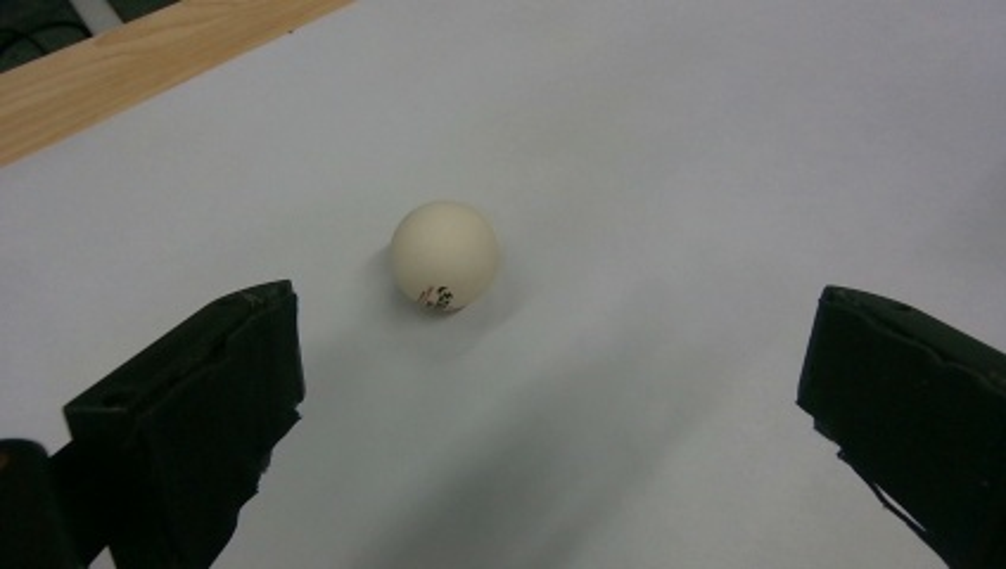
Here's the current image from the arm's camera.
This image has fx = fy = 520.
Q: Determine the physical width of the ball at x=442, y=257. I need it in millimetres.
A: 40 millimetres
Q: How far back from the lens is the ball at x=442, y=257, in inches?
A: 6.9 inches
